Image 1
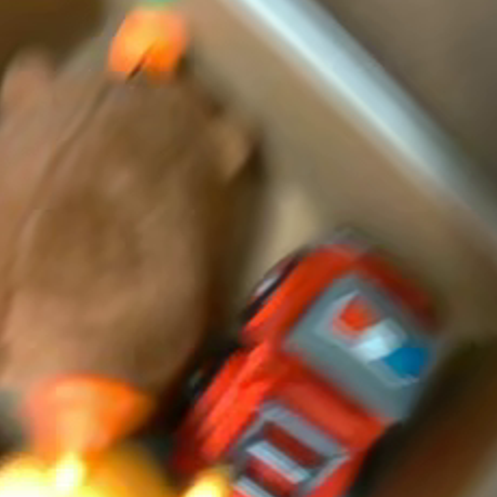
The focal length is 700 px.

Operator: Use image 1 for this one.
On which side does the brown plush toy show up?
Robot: left
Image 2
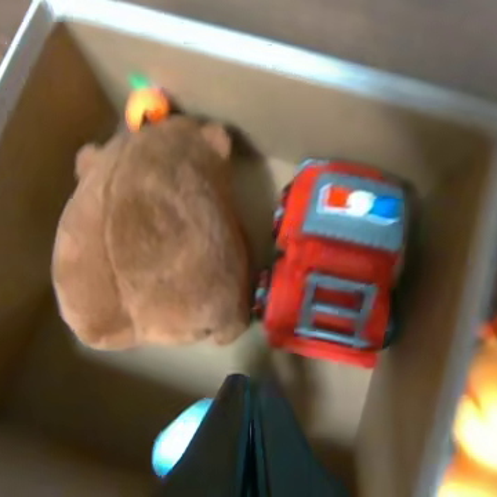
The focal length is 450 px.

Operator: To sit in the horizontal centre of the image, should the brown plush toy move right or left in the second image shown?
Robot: right
